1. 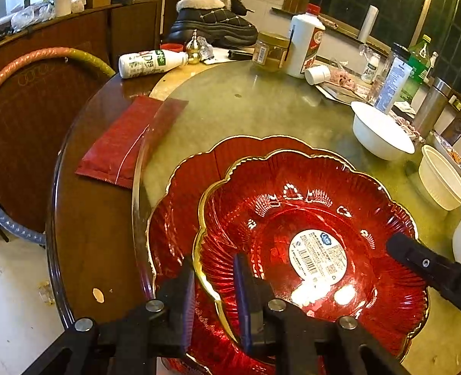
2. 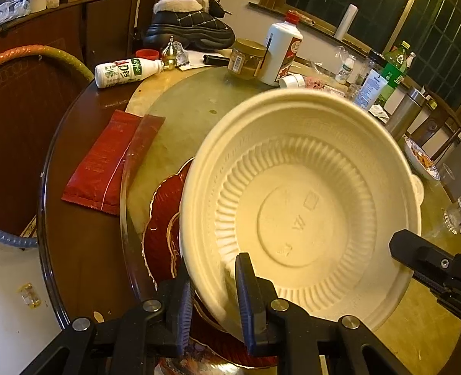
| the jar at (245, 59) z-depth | 18 inches |
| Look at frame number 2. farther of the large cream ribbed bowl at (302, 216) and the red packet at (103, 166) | the red packet |
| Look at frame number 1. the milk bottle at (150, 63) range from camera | 16 inches |
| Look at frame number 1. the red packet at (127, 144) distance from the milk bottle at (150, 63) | 9 inches |
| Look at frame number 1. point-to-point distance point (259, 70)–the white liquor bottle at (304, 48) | 5 inches |
